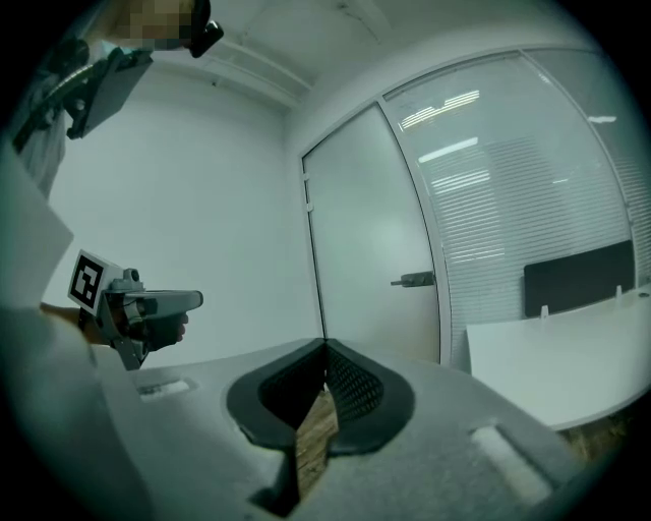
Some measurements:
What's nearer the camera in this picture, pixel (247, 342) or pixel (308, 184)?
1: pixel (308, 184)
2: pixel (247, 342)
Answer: 2: pixel (247, 342)
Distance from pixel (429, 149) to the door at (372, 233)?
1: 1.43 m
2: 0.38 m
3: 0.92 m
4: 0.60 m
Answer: 4: 0.60 m
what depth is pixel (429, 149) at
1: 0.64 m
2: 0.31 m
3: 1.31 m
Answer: 1: 0.64 m
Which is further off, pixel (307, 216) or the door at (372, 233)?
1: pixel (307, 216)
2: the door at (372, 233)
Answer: 1: pixel (307, 216)
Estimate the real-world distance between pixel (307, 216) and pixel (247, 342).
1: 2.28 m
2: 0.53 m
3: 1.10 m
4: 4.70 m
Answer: 3: 1.10 m
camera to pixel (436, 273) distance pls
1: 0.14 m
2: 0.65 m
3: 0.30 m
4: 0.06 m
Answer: 2: 0.65 m
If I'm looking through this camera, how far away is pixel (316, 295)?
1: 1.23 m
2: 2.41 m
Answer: 1: 1.23 m
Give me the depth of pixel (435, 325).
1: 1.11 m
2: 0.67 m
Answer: 2: 0.67 m
